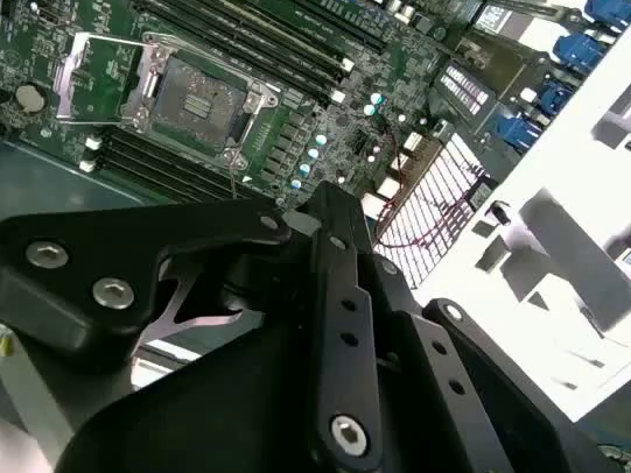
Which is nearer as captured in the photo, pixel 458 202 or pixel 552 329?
pixel 458 202

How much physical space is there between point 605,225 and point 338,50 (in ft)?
0.91

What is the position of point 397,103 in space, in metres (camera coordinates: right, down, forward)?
(0.059, -0.097, 0.338)

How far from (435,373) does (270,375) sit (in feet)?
0.10

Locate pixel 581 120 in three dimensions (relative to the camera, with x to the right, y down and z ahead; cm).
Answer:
(10.9, -4.8, 19.2)

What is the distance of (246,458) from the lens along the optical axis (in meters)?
0.06

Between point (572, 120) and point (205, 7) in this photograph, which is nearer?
point (572, 120)

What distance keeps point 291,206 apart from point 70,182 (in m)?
0.17

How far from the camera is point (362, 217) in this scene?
6.00 inches

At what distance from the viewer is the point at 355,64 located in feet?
1.06

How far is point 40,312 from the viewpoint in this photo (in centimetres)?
6.9

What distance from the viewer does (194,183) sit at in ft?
1.21

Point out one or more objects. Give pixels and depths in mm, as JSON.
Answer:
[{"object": "motherboard socket", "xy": [188, 98], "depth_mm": 333}]

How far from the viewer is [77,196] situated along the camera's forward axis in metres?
0.34

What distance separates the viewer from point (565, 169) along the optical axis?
37.9 cm

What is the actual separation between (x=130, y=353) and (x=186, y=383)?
0.01m

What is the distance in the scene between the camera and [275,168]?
0.36 meters

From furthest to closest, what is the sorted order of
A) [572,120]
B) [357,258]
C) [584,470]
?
[572,120] > [357,258] > [584,470]
